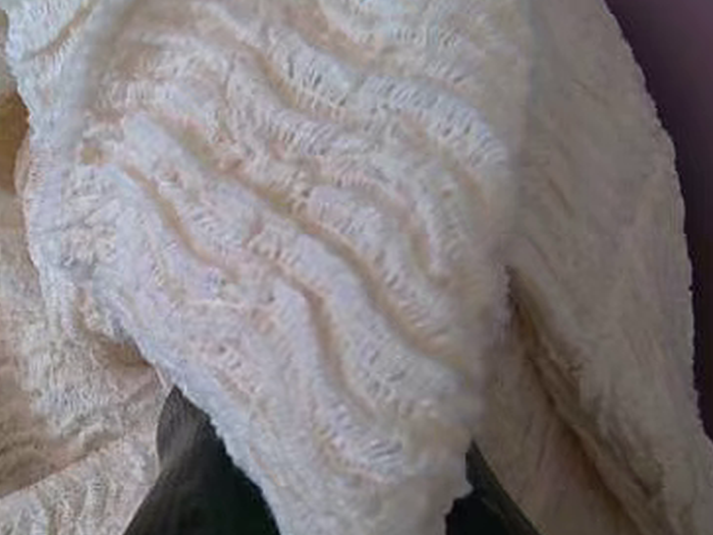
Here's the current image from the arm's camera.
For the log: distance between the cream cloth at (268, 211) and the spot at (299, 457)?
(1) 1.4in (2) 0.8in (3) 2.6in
(2)

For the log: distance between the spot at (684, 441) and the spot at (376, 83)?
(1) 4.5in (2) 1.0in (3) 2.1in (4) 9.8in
(3)

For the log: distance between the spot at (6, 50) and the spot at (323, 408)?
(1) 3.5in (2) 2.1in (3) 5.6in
(2)

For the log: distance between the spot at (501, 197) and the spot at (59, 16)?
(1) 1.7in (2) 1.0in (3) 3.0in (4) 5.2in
(1)

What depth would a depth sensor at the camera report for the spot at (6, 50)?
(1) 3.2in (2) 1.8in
(1)

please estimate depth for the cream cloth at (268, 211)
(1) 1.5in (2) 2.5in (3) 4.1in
(2)

